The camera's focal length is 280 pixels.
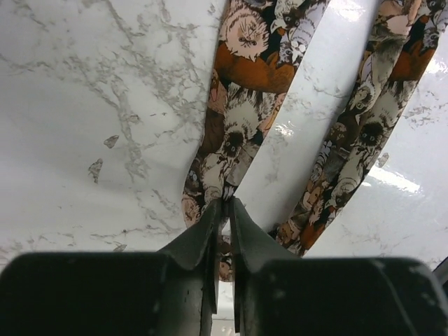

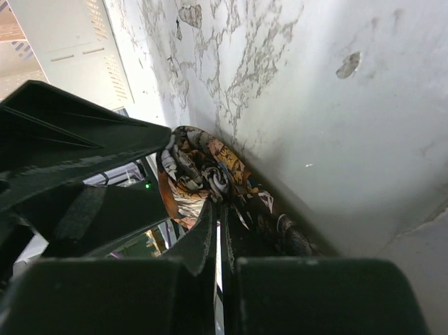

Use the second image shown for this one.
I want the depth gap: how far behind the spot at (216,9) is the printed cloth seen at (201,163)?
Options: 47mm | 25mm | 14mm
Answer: 47mm
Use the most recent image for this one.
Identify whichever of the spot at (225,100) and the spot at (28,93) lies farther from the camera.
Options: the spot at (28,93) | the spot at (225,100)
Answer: the spot at (28,93)
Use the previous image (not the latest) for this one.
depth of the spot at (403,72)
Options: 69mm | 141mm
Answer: 141mm
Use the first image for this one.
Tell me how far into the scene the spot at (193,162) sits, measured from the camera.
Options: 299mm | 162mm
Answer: 162mm
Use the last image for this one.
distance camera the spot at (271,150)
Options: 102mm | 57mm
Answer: 102mm
